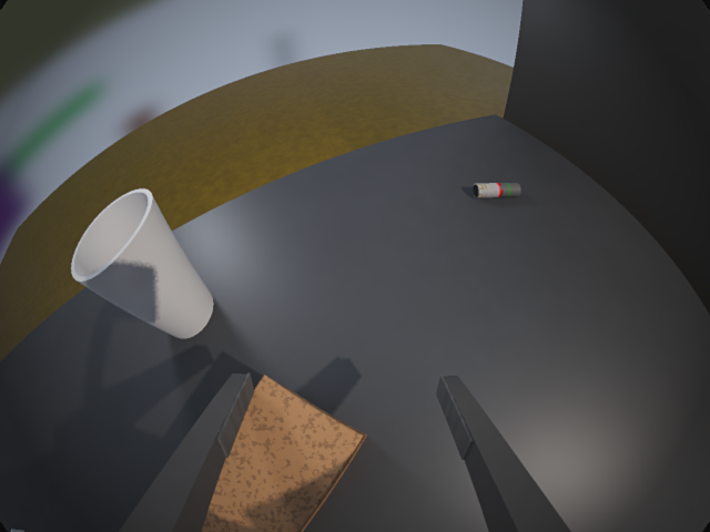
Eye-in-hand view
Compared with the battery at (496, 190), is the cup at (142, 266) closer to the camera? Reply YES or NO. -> YES.
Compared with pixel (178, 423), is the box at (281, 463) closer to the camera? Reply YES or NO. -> YES.
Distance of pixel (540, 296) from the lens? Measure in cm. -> 17.5 centimeters.
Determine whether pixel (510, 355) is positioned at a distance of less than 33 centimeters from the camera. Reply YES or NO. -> YES.
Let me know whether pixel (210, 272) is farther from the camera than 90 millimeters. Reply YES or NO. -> YES.
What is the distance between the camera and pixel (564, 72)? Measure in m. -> 0.239 meters.
